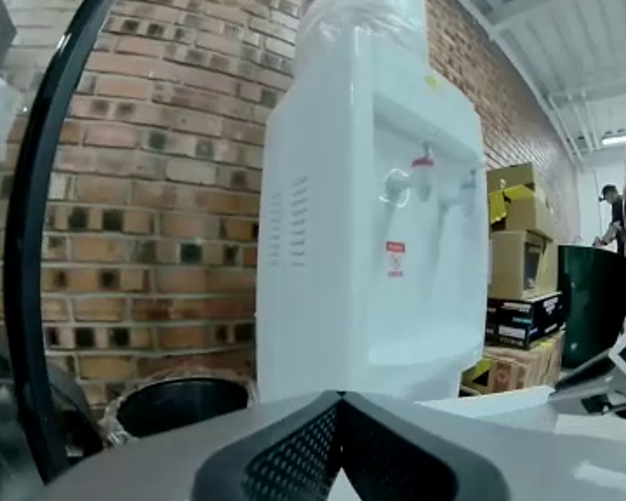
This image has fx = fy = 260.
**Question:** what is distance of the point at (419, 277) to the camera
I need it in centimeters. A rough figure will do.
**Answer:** I'd say 33 cm.

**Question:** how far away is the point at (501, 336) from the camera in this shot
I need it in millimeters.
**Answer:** Estimated at 728 mm.

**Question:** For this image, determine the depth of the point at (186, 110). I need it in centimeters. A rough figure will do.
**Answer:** It's 54 cm away.

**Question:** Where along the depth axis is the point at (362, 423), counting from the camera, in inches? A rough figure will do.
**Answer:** That's 3 in.

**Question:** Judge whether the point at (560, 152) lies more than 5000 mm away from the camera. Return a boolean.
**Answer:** False

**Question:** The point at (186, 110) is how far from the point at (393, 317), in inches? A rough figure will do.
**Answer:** Roughly 24 in in a straight line.

